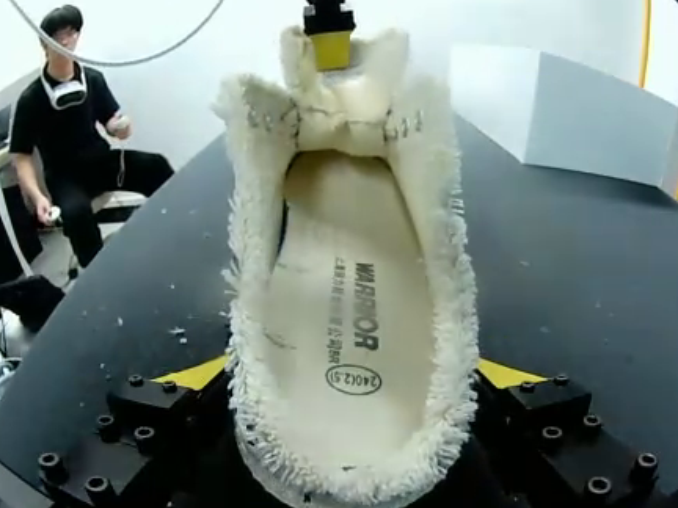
The actual distance between the spot at pixel (200, 110) and the spot at pixel (358, 96) is close to 153 cm.
When the spot at pixel (358, 96) and the spot at pixel (109, 250) are compared by camera distance, the farther is the spot at pixel (109, 250).
Looking through the camera, the spot at pixel (556, 2) is about 98 cm away.
Measured from the camera, the farther of the spot at pixel (540, 10) and the spot at pixel (411, 351) is the spot at pixel (540, 10).
